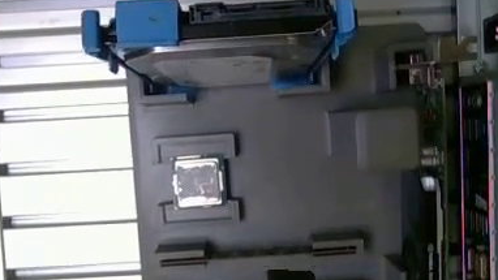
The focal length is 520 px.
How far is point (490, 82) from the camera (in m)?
0.319
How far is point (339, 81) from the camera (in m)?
0.369
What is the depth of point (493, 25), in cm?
33.9
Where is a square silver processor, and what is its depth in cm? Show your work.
Position in the image: (196, 176)
Opposite edges: (196, 156), (200, 206)
Span in pixels = sqrt((200 - 196)^2 + (206 - 156)^2) = 50 px
Real span: about 3.4 cm
Depth = focal length * real span / span in pixels = 520 * 3.4 / 50 = 35.4 cm
